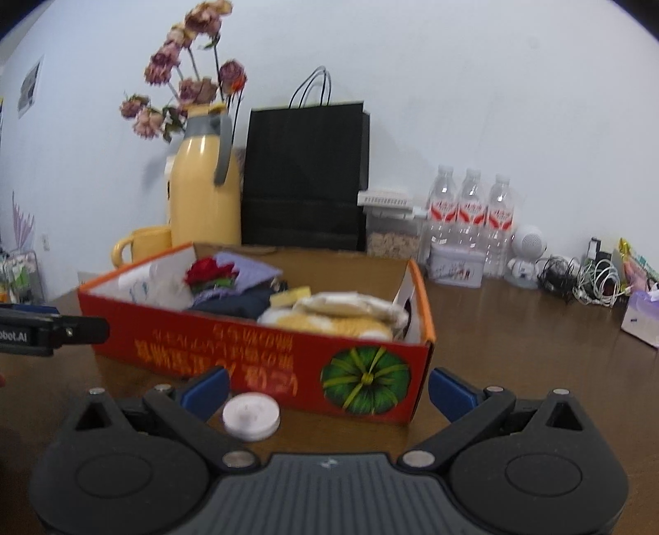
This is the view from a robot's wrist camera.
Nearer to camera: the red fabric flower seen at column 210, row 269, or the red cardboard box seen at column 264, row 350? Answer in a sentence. The nearer to the camera, of the red fabric flower seen at column 210, row 269 and the red cardboard box seen at column 264, row 350, is the red cardboard box.
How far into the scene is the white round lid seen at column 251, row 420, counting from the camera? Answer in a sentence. The z-distance from the camera to the white round lid seen at column 251, row 420 is 7.6 inches.
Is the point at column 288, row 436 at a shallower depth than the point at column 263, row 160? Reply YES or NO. YES.
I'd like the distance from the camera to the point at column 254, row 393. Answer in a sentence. The scene depth at the point at column 254, row 393 is 8.6 inches.
